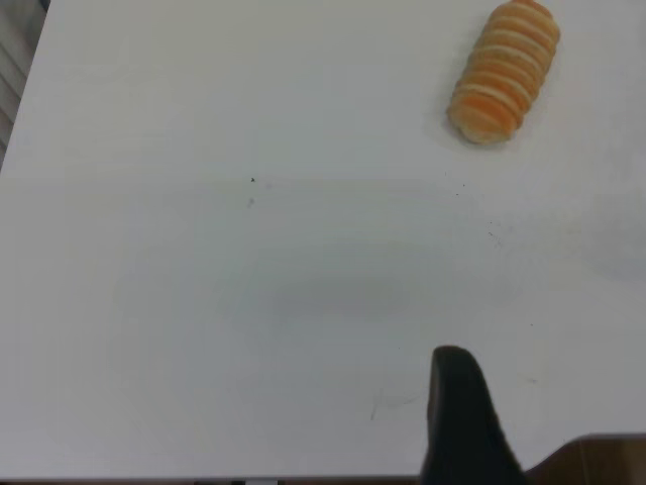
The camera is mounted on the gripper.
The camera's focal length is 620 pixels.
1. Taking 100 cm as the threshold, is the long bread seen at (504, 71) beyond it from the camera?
no
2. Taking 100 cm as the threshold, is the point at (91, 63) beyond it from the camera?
no
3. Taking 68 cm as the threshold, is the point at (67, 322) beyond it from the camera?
no
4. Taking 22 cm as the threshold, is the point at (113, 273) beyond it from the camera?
yes
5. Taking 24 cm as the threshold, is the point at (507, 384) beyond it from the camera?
yes
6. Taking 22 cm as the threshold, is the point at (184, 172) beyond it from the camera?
yes
